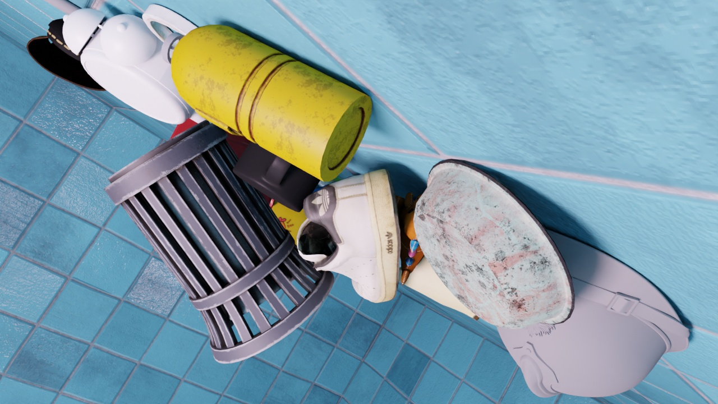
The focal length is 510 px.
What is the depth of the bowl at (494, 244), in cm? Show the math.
Opposite edges: (431, 168), (566, 320)
Physical size across the line of sight ~ 16.2 cm
Apparent size = sqrt((566 - 431)**2 + (320 - 168)**2) = 203 px
Distance from the camera = focal length * physical size / apparent size = 510 * 16.2 / 203 = 40.7 cm
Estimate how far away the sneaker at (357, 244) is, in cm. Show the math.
Opposite edges: (375, 170), (375, 303)
Physical size across the line of sight ~ 14.4 cm
Apparent size = 303 - 170 = 133 px
Distance from the camera = focal length * physical size / apparent size = 510 * 14.4 / 133 = 55.2 cm
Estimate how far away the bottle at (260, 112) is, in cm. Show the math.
Opposite edges: (174, 50), (359, 146)
Physical size across the line of sight ~ 15.7 cm
Apparent size = sqrt((359 - 174)**2 + (146 - 50)**2) = 208 px
Distance from the camera = focal length * physical size / apparent size = 510 * 15.7 / 208 = 38.5 cm
